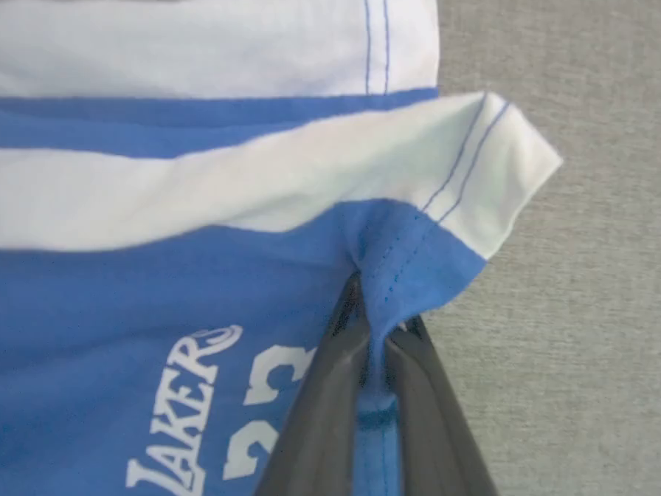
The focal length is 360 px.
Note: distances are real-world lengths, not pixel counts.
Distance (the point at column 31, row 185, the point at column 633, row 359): 18.0 centimeters
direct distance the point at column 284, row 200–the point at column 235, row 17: 4.6 centimeters
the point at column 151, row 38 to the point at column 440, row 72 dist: 7.6 centimeters
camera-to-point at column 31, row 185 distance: 9.1 centimeters
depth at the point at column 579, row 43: 10.4 centimeters
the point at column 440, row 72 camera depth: 10.3 centimeters
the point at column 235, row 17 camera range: 9.0 centimeters
